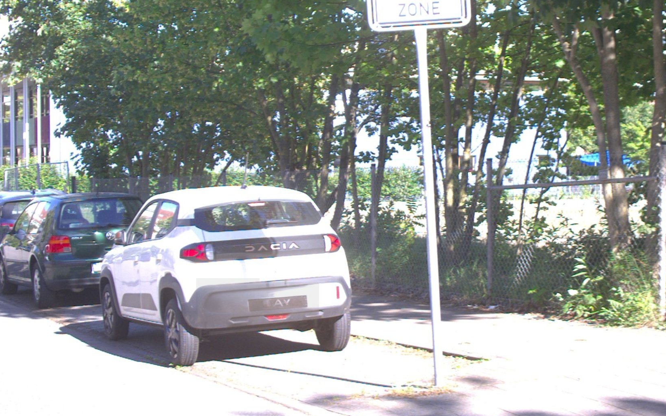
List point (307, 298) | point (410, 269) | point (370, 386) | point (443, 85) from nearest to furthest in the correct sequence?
1. point (370, 386)
2. point (307, 298)
3. point (410, 269)
4. point (443, 85)

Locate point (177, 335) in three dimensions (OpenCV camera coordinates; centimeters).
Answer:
(-134, 109, 1197)

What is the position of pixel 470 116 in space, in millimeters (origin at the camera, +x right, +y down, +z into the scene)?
(1890, -1244, 18982)

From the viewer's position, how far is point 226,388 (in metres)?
10.5

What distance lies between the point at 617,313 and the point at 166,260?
4.04m

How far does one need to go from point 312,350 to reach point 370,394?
2883 millimetres

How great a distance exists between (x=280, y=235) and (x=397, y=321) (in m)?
2.91

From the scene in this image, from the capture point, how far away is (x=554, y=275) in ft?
50.5

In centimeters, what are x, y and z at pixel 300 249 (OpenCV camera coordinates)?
(-27, 34, 1155)

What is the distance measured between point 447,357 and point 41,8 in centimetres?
2105

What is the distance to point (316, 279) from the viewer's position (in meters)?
11.6

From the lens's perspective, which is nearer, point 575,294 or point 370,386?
point 370,386

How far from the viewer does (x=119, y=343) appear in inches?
550

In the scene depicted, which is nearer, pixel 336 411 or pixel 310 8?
pixel 336 411

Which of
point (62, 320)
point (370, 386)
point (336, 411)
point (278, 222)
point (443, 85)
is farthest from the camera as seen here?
point (443, 85)

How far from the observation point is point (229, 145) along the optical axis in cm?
2790

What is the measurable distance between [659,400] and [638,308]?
3.51 m

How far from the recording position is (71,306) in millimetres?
17787

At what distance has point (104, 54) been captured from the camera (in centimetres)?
2780

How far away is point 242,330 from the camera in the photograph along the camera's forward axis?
12050 mm

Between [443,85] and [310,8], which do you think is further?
[443,85]

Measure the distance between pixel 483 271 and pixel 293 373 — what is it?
700cm

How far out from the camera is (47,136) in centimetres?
7350
